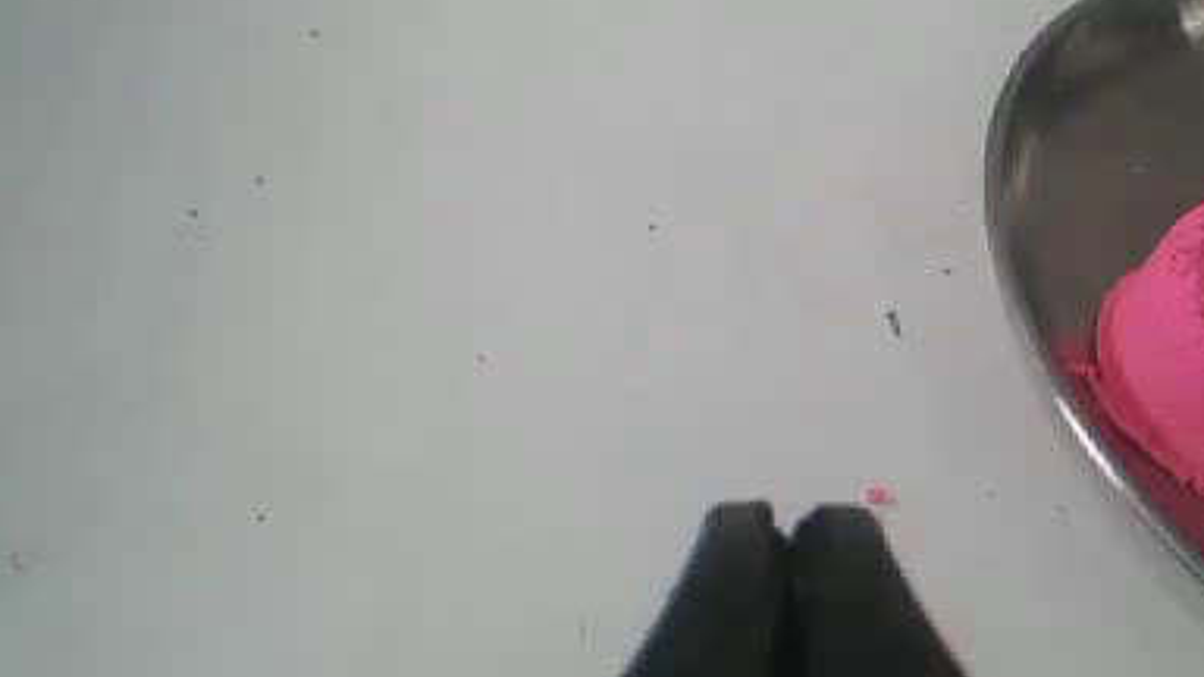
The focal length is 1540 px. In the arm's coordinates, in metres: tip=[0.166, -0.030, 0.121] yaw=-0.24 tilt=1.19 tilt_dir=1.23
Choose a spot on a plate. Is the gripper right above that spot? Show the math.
Plate: pixel (1089, 108)
Going straight down, the gripper lands: below the picture
Gap right in the picture ≈ 0.111 m
Gap up in the picture ≈ 0.237 m
Picture right, in the arm's axes = (cos(yaw), sin(yaw)) = (cos(-0.24), sin(-0.24)) = (0.971, -0.238)
Picture up, in the arm's axes = (-sin(yaw), cos(yaw)) = (0.238, 0.971)
Move = gap right × picture right + gap up × picture up = 0.111 × (0.971, -0.238) + 0.237 × (0.238, 0.971) = (0.164, 0.204) m
New position = tip + move = (0.166, -0.030) + (0.164, 0.204) = (0.330, 0.174) m
Distance to move = √(0.164² + 0.204²) = 0.262 m
Lined up (within 0.02 m)? 0.262 ≥ 0.02, so no
